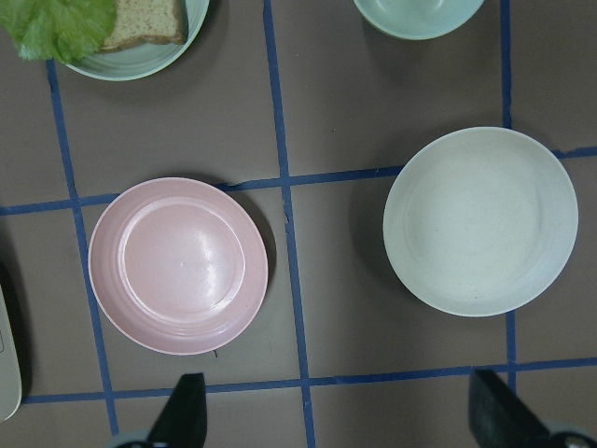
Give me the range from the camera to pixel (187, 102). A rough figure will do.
Approximately 0.48 metres
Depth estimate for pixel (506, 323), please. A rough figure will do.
Approximately 0.51 metres
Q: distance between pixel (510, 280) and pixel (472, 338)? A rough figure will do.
Approximately 0.08 metres
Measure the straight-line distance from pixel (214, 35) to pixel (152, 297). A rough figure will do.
Approximately 0.31 metres
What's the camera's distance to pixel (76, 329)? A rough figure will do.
Approximately 0.52 metres
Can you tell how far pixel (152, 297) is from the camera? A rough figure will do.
Approximately 0.51 metres
